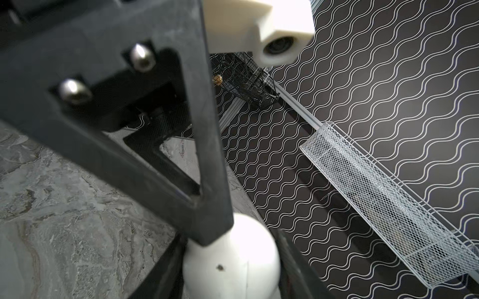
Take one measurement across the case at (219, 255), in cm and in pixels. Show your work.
Actual size ~ 4.5 cm
Edges: (184, 255), (279, 255)
Size in pixels = 279 - 184 = 95 px
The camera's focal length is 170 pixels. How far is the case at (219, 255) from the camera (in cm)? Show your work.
Depth = focal length * actual size / size in pixels = 170 * 4.5 / 95 = 8.1 cm
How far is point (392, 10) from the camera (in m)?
0.548
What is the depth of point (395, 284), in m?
0.489
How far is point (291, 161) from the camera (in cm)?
69.0
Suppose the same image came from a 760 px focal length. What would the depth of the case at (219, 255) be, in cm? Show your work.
Depth = focal length * actual size / size in pixels = 760 * 4.5 / 95 = 36.0 cm
